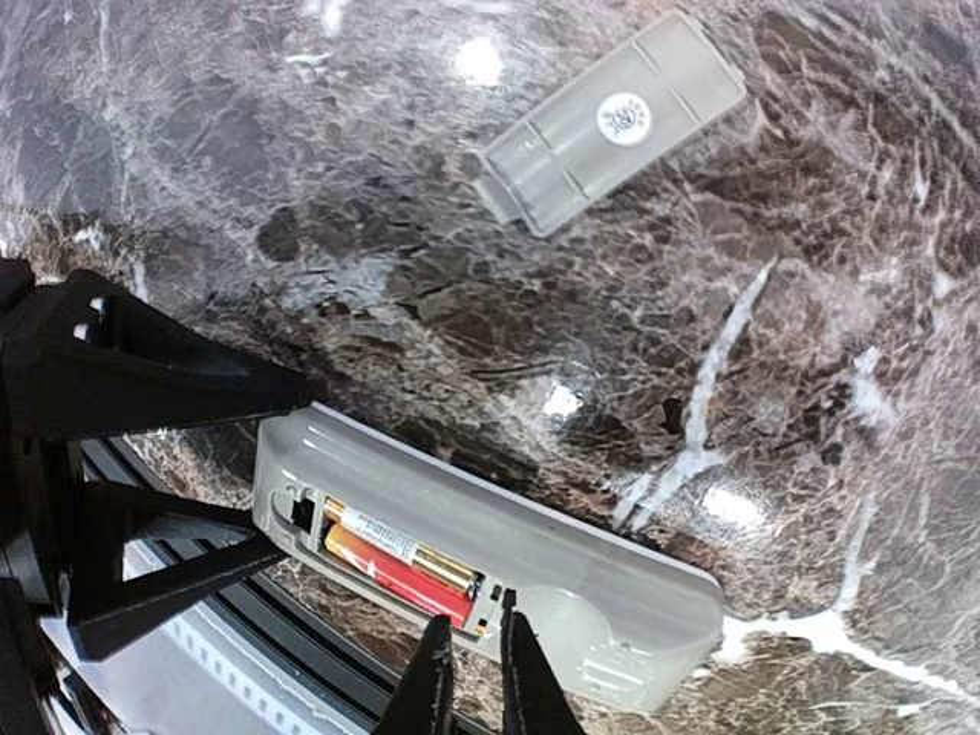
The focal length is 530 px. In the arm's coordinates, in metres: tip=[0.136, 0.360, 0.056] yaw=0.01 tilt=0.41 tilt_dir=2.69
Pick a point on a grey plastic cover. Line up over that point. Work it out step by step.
Grey plastic cover: pixel (665, 83)
Spot straight below the gripper: (515, 568)
Offset right in the image ≈ 0.026 m
Offset up in the image ≈ 0.107 m
Image right, in the arm's axes = (cos(yaw), sin(yaw)) = (cos(0.01), sin(0.01)) = (1.000, 0.010)
Image up, in the arm's axes = (-sin(yaw), cos(yaw)) = (-0.010, 1.000)
Move = offset right · image right + offset up · image up = 0.026 · (1.000, 0.010) + 0.107 · (-0.010, 1.000) = (0.025, 0.107) m
Target = tip + move = (0.136, 0.360) + (0.025, 0.107) = (0.161, 0.467) m
Length of the move = √(0.025² + 0.107²) = 0.110 m
Lined up before the move (within 0.02 m)? 0.110 ≥ 0.02, so no
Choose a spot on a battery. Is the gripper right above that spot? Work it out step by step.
Battery: pixel (414, 585)
Spot straight below the gripper: (515, 568)
Offset right in the image ≈ -0.027 m
Offset up in the image ≈ -0.012 m
Image right, in the arm's axes = (cos(yaw), sin(yaw)) = (cos(0.01), sin(0.01)) = (1.000, 0.010)
Image up, in the arm's axes = (-sin(yaw), cos(yaw)) = (-0.010, 1.000)
Move = offset right · image right + offset up · image up = -0.027 · (1.000, 0.010) + (-0.012) · (-0.010, 1.000) = (-0.027, -0.012) m
Target = tip + move = (0.136, 0.360) + (-0.027, -0.012) = (0.109, 0.348) m
Length of the move = √((-0.027)² + (-0.012)²) = 0.030 m
Lined up (within 0.02 m)? 0.030 ≥ 0.02, so no
